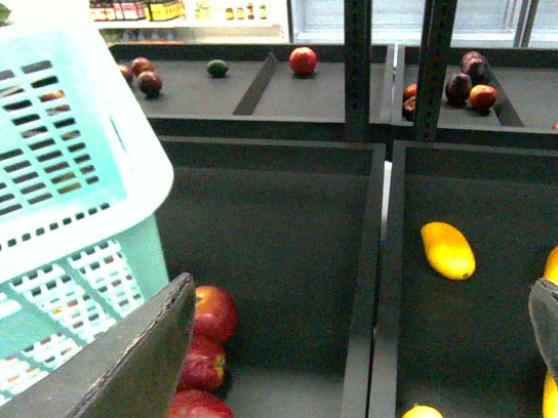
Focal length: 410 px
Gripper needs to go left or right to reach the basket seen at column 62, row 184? left
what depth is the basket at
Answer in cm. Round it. 42 centimetres
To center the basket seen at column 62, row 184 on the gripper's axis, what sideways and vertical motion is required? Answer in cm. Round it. 29 centimetres left, then 13 centimetres down
